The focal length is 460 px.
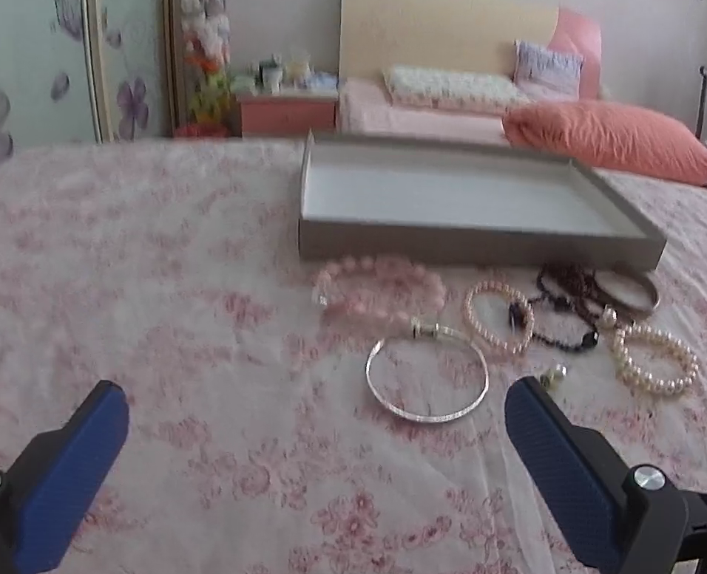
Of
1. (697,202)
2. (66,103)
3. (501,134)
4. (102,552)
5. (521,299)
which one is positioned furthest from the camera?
(501,134)

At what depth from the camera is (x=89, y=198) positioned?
39.1cm

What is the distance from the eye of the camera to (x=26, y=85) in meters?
0.920

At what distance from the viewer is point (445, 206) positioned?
0.415 meters

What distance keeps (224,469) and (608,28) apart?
2.903 metres

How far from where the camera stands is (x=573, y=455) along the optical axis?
79 millimetres

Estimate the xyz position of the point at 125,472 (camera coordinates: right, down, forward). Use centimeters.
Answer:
(-10.3, 8.7, 17.7)

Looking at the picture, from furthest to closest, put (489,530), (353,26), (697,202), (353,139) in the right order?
(353,26), (697,202), (353,139), (489,530)

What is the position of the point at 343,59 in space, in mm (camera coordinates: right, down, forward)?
(-36, -1126, 2055)

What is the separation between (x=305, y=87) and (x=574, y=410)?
6.652ft

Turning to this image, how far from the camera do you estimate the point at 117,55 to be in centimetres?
142.0

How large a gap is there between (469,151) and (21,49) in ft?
3.900

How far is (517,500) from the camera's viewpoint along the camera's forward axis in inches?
7.23

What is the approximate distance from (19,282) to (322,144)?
33.7cm

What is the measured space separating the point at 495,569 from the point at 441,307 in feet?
0.560

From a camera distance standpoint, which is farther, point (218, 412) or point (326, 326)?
point (326, 326)

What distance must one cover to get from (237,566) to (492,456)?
0.127 meters

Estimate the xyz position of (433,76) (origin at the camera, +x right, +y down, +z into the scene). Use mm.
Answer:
(397, -994, 1977)

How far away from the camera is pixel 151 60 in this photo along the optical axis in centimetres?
178.4

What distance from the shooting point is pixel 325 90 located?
6.427ft

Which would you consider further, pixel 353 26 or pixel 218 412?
pixel 353 26

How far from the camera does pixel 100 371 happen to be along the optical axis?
223 millimetres

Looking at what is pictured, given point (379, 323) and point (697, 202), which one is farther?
point (697, 202)
